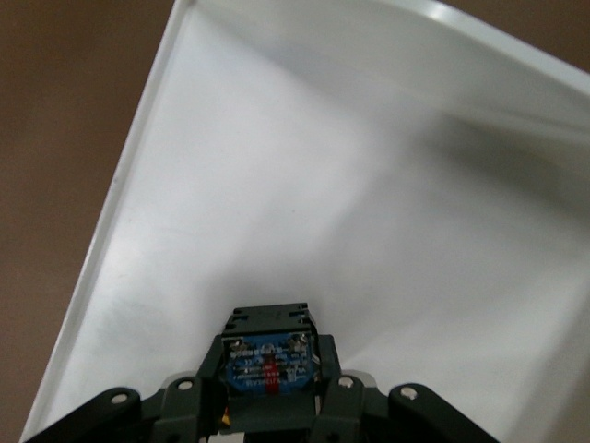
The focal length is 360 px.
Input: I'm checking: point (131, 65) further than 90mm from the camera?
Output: yes
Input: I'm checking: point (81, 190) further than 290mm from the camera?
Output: no
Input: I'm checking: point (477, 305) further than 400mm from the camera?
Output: no
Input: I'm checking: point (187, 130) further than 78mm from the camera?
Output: yes
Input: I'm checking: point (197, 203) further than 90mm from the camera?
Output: yes
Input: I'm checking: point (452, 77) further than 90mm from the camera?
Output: yes
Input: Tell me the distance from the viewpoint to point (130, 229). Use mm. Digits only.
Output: 175
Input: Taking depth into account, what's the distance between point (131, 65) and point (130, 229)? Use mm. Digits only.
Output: 78
